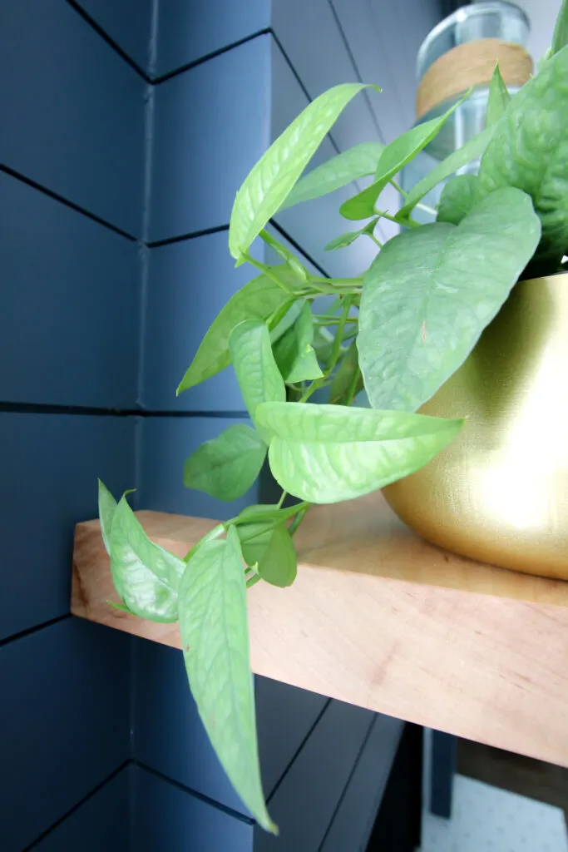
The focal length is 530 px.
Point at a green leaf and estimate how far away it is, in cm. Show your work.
Pixel: (223, 665)
Edges: (205, 544), (261, 825)
Apparent span = sqrt((261 - 205)^2 + (825 - 544)^2) = 287 px
True span ≈ 10.0 cm
Depth = focal length * true span / apparent span = 530 * 10.0 / 287 = 18.5 cm
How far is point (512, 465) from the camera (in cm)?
24.5
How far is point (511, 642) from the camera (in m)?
0.250
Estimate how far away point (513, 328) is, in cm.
24.1
